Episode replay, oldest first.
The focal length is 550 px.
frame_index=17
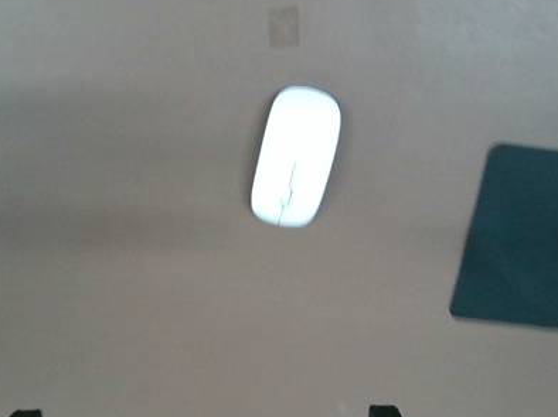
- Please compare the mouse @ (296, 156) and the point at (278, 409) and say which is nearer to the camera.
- The mouse @ (296, 156).
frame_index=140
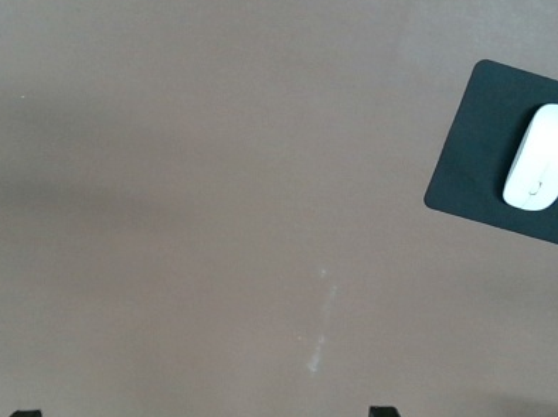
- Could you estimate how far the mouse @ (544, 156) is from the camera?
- 22.2 in.
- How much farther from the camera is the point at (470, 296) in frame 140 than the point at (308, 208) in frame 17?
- 7.2 in.
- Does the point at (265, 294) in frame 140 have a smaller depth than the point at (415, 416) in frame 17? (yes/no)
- No.
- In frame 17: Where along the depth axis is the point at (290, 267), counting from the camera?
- 19.2 in.
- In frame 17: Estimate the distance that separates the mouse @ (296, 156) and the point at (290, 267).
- 4.1 in.
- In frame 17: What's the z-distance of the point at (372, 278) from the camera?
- 19.4 in.
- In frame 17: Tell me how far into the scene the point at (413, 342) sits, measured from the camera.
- 20.2 in.
